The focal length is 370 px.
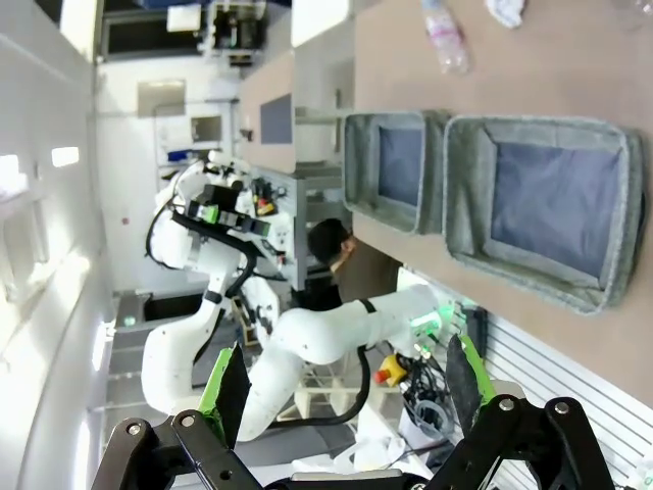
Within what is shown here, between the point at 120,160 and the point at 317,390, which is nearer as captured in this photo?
the point at 317,390

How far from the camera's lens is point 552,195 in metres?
0.45

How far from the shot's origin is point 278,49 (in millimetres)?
4151

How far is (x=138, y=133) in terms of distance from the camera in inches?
206.06

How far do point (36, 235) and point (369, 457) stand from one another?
10.252ft

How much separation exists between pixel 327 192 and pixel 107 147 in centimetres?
465.5

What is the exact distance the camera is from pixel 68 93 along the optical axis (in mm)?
3494

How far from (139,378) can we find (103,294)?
176.7 cm

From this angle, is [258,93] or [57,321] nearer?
[258,93]

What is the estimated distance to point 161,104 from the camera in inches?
207.24

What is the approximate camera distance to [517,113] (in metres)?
0.48

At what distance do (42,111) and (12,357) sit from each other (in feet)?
7.81

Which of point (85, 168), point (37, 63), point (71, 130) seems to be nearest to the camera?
point (37, 63)

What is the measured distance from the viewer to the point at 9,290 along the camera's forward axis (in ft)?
6.30

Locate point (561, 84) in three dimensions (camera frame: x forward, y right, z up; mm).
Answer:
(398, 320, 232)

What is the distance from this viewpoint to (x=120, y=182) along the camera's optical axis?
5328mm

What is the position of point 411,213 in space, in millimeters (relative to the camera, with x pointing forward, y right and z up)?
(754, 177, 85)
